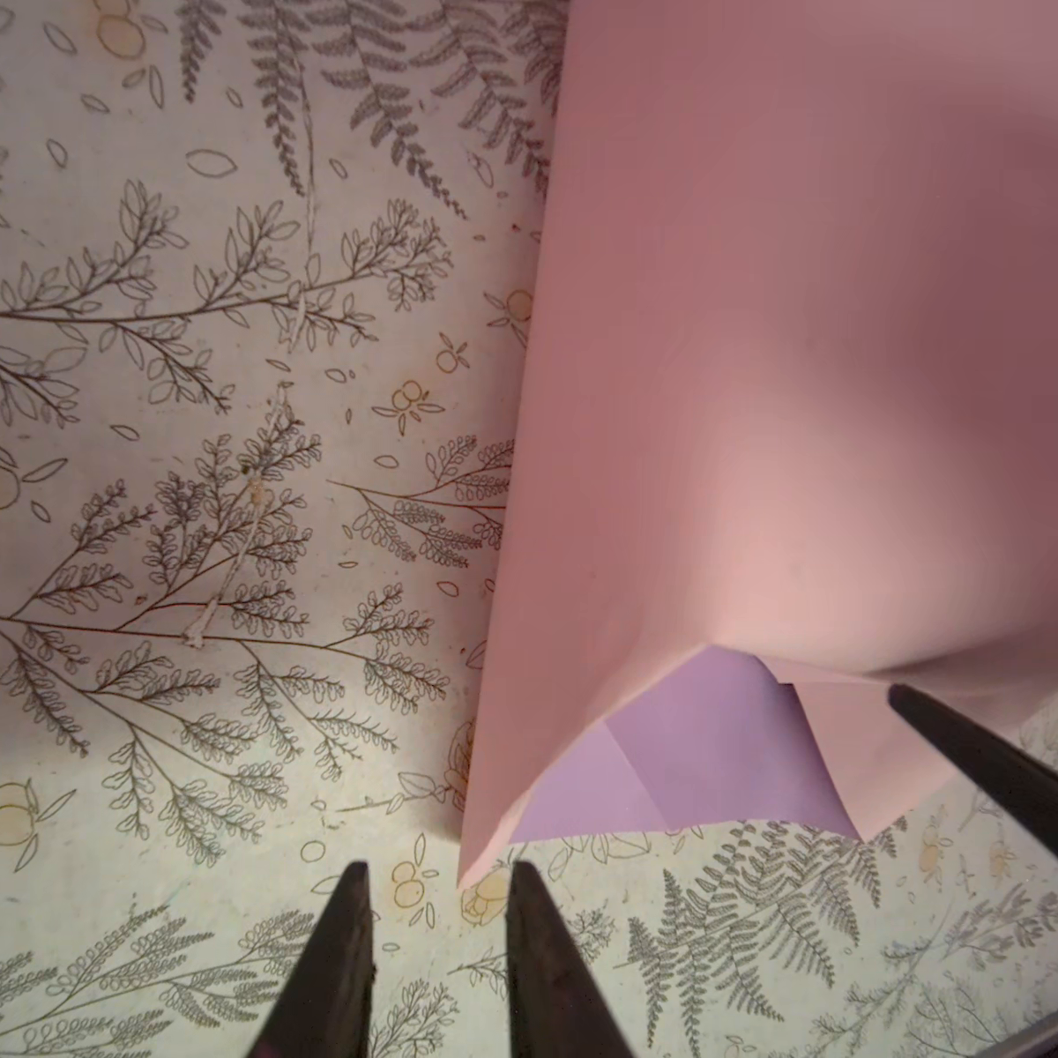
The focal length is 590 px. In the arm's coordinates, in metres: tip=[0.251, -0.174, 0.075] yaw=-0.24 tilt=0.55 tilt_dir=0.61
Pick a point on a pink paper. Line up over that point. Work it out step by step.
Pink paper: pixel (864, 214)
Going straight down, the gripper lands at: (338, 742)
Error right in the image ≈ 0.081 m
Error up in the image ≈ 0.108 m
Image right, in the arm's axes = (cos(yaw), sin(yaw)) = (cos(-0.24), sin(-0.24)) = (0.971, -0.238)
Image up, in the arm's axes = (-sin(yaw), cos(yaw)) = (0.238, 0.971)
Move = error right × image right + error up × image up = 0.081 × (0.971, -0.238) + 0.108 × (0.238, 0.971) = (0.104, 0.086) m
Target = tip + move = (0.251, -0.174) + (0.104, 0.086) = (0.355, -0.088) m
Distance to move = √(0.104² + 0.086²) = 0.135 m
Lined up to begin with (within 0.02 m)? 0.135 ≥ 0.02, so no
